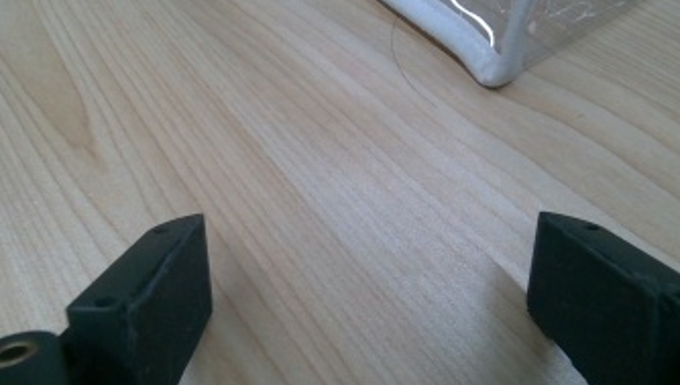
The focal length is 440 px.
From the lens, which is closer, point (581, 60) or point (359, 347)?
point (359, 347)

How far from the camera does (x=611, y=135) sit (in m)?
0.130

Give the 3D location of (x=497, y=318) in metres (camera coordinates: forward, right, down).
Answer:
(0.101, 0.036, 0.029)

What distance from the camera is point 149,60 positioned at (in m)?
0.143

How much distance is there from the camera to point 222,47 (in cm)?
14.7

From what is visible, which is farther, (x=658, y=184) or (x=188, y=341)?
(x=658, y=184)

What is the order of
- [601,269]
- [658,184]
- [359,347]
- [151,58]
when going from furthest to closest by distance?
[151,58] → [658,184] → [359,347] → [601,269]

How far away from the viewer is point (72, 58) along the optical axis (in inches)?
5.65

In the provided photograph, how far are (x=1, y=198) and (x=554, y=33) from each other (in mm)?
176

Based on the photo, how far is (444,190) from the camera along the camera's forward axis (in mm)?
119

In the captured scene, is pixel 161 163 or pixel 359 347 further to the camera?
pixel 161 163

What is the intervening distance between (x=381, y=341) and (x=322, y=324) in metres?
0.014

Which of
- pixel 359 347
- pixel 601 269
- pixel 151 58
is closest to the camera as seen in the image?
pixel 601 269

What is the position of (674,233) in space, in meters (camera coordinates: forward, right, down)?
(0.113, 0.086, 0.010)

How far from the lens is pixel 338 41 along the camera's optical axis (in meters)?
0.149

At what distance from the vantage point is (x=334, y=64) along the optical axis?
14.3 centimetres

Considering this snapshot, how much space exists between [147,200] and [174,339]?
0.056m

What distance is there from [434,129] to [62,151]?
10.7 centimetres

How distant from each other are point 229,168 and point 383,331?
0.196ft

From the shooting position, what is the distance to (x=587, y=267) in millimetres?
72

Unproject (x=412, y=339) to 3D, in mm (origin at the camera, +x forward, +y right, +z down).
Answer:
(99, 16, 33)

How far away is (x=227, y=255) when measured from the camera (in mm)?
108

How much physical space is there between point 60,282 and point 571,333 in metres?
0.111
